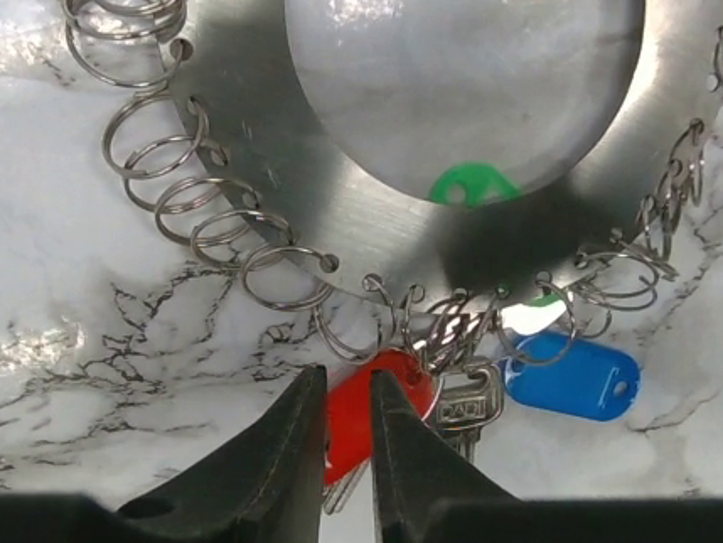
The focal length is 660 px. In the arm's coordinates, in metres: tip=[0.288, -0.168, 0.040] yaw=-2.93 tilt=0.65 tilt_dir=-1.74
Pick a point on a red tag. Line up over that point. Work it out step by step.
Red tag: at (349, 400)
Going straight down, the gripper lands at: (324, 349)
Gap right in the image ≈ 0.005 m
Gap up in the image ≈ -0.013 m
Image right, in the arm's axes = (cos(yaw), sin(yaw)) = (cos(-2.93), sin(-2.93)) = (-0.978, -0.210)
Image up, in the arm's axes = (-sin(yaw), cos(yaw)) = (0.210, -0.978)
Move = gap right · image right + gap up · image up = 0.005 · (-0.978, -0.210) + (-0.013) · (0.210, -0.978) = (-0.008, 0.012) m
Goal = tip + move = (0.288, -0.168) + (-0.008, 0.012) = (0.280, -0.156) m
Distance to move = √((-0.008)² + 0.012²) = 0.014 m
Lined up before moving (within 0.02 m)? 0.014 < 0.02, so yes
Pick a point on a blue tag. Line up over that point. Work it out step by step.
Blue tag: at (594, 383)
Going straight down, the gripper lands at: (324, 349)
Gap right in the image ≈ 0.080 m
Gap up in the image ≈ -0.018 m
Image right, in the arm's axes = (cos(yaw), sin(yaw)) = (cos(-2.93), sin(-2.93)) = (-0.978, -0.210)
Image up, in the arm's axes = (-sin(yaw), cos(yaw)) = (0.210, -0.978)
Move = gap right · image right + gap up · image up = 0.080 · (-0.978, -0.210) + (-0.018) · (0.210, -0.978) = (-0.082, 0.001) m
Goal = tip + move = (0.288, -0.168) + (-0.082, 0.001) = (0.206, -0.167) m
Distance to move = √((-0.082)² + 0.001²) = 0.082 m
Lined up before moving (within 0.02 m)? 0.082 ≥ 0.02, so no
